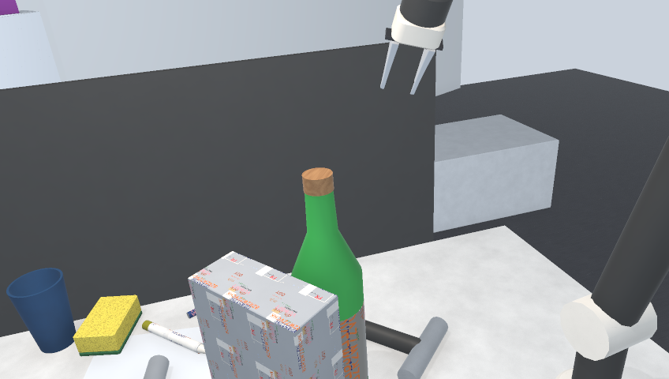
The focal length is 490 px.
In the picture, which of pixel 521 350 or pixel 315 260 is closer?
pixel 315 260

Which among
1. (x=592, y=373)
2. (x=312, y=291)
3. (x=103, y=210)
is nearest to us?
(x=312, y=291)

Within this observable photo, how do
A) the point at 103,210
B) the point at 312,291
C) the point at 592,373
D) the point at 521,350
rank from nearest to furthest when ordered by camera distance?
the point at 312,291 → the point at 592,373 → the point at 521,350 → the point at 103,210

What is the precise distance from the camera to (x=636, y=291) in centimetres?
44.4

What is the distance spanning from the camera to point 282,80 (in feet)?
3.437

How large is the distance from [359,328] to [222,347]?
0.475 feet

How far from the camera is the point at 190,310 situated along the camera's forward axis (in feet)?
2.512

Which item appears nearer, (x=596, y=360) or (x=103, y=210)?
(x=596, y=360)

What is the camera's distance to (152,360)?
0.649 m

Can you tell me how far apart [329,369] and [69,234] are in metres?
0.807

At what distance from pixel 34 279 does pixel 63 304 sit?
6.3 cm

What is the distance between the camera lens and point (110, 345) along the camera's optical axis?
694 millimetres

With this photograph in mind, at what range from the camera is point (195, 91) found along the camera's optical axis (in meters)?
1.007

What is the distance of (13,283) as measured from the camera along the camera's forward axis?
69.5 centimetres

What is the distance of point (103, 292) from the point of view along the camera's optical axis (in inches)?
44.21

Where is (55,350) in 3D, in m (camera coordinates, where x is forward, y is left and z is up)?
(0.714, 0.405, -0.233)

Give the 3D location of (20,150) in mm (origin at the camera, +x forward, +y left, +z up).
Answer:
(959, 613, 76)

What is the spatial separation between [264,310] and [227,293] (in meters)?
0.050

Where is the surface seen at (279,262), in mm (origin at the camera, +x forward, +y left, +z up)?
(1222, 136, -181)

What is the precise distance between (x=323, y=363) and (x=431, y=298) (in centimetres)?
34.1

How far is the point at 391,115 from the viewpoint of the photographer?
115.0 cm

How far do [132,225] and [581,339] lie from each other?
0.909m
